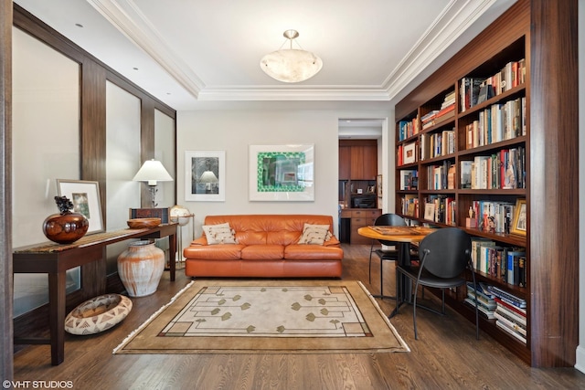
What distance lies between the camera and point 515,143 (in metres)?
2.17

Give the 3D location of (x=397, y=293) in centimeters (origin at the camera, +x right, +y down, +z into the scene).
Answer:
(106, 100, 270)

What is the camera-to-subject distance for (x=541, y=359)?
184 centimetres

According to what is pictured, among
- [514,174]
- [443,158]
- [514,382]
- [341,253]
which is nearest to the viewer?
[514,382]

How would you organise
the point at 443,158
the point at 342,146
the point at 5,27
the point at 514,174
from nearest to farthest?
the point at 5,27 → the point at 514,174 → the point at 443,158 → the point at 342,146

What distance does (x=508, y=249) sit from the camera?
7.36 ft

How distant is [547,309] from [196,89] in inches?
176

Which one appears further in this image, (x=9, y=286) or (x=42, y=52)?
(x=42, y=52)

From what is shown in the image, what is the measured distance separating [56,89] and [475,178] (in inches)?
156

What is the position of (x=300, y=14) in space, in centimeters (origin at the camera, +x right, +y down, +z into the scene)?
(7, -160, 236)

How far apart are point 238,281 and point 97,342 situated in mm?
1675

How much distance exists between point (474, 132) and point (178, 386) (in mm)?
3163

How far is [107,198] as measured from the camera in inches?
120

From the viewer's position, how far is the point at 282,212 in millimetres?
4633

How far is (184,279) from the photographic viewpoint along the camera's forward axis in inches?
146

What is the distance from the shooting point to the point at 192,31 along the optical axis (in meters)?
2.65

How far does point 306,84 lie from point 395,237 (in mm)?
2604

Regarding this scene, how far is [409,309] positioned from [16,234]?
11.5ft

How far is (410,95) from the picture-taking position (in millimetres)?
3854

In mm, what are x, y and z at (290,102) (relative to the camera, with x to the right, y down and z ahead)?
(-36, -1465, 4230)

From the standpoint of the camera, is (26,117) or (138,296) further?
(138,296)

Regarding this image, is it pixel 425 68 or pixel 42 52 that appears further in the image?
pixel 425 68

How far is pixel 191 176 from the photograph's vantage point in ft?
15.2
